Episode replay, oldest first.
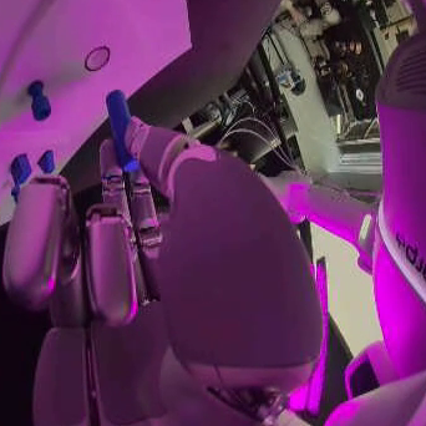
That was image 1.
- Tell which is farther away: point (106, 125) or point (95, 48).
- Point (106, 125) is farther.
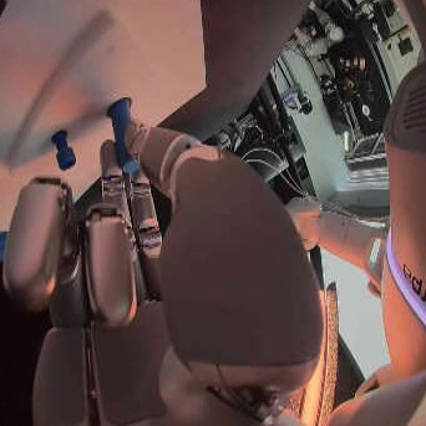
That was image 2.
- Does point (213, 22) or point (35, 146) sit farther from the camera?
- Point (213, 22) lies farther out.
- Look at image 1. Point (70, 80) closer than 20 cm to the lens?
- Yes.
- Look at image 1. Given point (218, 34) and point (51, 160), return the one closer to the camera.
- Should be point (51, 160).
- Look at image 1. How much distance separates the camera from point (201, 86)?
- 35.4 cm from the camera.
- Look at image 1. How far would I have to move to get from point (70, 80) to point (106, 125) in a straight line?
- I'd say 13.4 cm.
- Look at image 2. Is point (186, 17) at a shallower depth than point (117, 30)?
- No.
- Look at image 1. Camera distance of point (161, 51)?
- Depth: 14.5 cm.
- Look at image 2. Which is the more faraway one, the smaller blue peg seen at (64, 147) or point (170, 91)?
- Point (170, 91) is the farther one.
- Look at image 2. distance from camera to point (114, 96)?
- Approximately 9.6 cm.
